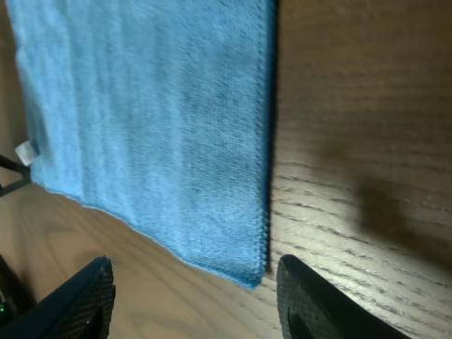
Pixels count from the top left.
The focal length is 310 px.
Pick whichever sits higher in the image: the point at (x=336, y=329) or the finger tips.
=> The finger tips are higher in the image.
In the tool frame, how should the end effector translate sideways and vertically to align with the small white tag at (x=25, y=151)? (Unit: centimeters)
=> You'd move 17.6 centimeters to the left and 4.6 centimeters down.
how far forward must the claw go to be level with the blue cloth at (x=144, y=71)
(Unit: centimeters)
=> About 10.2 centimeters along the axis.
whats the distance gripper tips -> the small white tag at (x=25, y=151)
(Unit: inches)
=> I estimate 11.5 inches.
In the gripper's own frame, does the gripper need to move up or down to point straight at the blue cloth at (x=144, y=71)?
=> In the gripper's frame, pointing straight at the blue cloth at (x=144, y=71) requires the gripper to move up.
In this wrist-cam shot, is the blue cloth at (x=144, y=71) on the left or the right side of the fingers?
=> Easy: left.
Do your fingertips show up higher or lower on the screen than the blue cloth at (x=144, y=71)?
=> The fingertips are lower in the 2D image.
